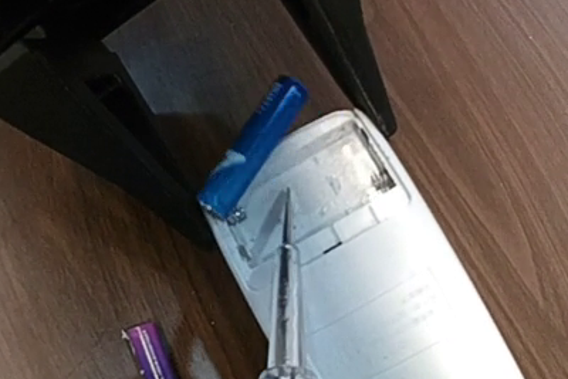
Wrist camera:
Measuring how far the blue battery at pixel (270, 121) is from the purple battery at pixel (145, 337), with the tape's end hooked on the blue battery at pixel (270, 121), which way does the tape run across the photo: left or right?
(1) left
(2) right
(1) left
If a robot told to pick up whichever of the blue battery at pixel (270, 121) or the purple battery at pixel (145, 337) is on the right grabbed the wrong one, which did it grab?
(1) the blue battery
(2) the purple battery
(2) the purple battery
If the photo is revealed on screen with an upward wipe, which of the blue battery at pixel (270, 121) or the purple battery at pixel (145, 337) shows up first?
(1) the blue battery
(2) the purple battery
(2) the purple battery
